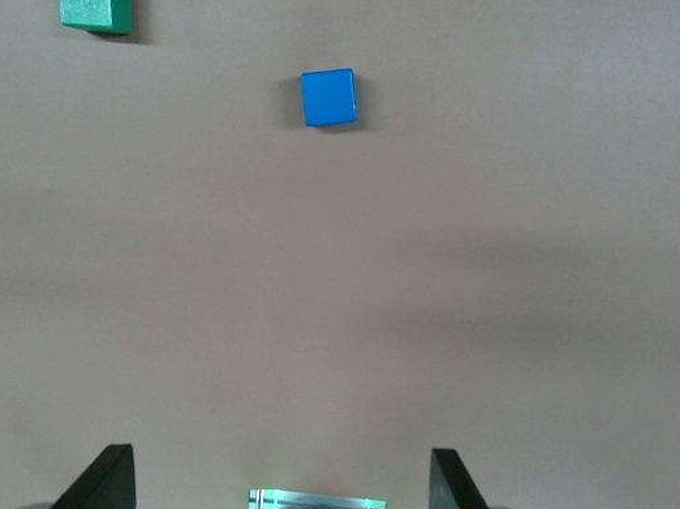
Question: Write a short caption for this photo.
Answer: Small colored blocks before a gripper

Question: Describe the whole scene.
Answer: A plain, greyish-beige surface fills most of the view, with a blue cube near the top center and a green block partly cut off at the top left. Two black gripper fingers reach in from the bottom edge, and a shiny, pale teal object is partly visible between them. Soft shadows fall across the surface.

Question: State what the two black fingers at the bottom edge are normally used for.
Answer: Gripping and holding objects

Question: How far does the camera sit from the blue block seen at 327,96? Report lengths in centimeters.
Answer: 49.2 centimeters.

